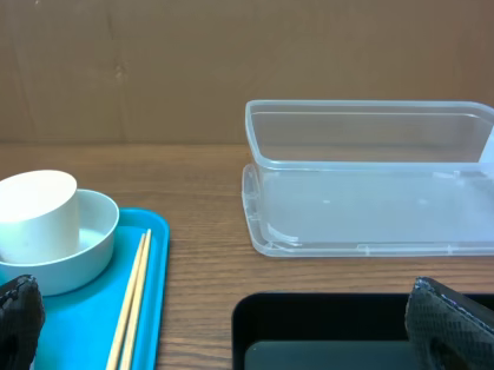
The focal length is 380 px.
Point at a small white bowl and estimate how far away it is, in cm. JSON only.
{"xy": [63, 275], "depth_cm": 32.0}
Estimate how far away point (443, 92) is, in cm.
60.6
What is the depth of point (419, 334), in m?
0.09
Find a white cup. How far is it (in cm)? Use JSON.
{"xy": [26, 206], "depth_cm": 31.3}
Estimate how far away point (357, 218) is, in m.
0.38
